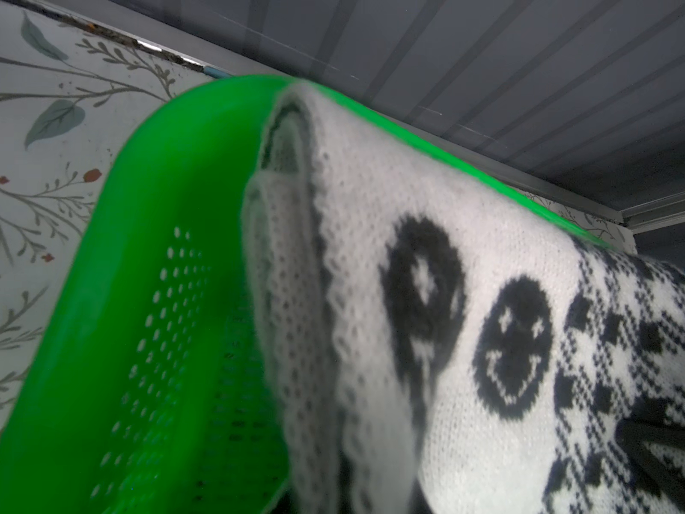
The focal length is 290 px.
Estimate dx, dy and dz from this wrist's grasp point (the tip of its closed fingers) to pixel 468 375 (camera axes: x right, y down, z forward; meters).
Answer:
(0.046, -0.006, 0.019)

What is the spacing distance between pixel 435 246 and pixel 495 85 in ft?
0.846

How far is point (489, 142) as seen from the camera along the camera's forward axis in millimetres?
344

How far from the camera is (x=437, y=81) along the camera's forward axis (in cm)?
26.3

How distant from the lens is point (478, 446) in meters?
0.118

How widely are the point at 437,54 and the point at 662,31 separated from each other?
17.5 centimetres

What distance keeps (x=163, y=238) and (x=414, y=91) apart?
0.262 meters

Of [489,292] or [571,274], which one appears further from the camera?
[571,274]

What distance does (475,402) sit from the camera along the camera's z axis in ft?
0.383

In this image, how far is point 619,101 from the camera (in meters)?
0.280

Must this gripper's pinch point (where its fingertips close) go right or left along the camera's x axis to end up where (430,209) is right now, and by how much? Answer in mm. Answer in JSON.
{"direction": "right", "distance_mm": 24}

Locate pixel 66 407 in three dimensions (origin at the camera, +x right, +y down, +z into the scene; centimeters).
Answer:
(-6.4, 3.3, 7.0)

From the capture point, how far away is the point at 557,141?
340mm

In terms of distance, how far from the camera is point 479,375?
0.384 ft

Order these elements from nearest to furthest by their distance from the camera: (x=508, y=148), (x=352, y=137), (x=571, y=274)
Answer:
(x=352, y=137) < (x=571, y=274) < (x=508, y=148)

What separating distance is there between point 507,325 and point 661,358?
12.3cm

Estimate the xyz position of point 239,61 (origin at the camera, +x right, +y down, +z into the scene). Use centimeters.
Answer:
(-8.1, -14.6, 23.3)

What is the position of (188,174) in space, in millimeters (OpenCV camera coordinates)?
(-53, -26, 102)

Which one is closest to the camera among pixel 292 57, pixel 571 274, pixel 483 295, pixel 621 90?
pixel 483 295

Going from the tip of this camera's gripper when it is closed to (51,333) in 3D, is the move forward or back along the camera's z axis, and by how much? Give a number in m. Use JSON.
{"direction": "back", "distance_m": 0.025}

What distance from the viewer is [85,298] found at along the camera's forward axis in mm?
76

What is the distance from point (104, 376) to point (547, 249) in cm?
16.9

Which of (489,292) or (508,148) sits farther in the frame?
(508,148)

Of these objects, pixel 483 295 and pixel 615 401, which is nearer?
pixel 483 295

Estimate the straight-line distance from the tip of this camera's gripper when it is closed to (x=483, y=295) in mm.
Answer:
65

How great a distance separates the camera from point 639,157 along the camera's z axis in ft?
1.198
